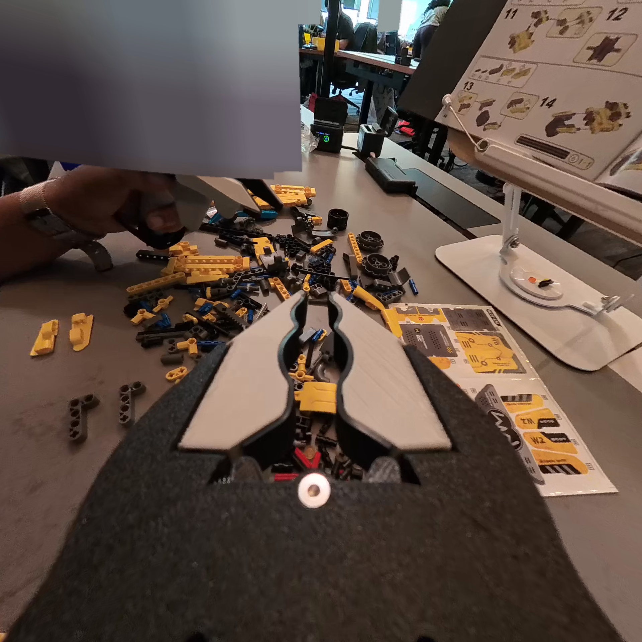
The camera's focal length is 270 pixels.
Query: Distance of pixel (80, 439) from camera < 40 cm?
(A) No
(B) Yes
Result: B
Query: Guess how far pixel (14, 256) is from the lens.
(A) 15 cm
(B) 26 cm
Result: B
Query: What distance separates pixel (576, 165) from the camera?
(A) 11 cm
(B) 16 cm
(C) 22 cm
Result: C
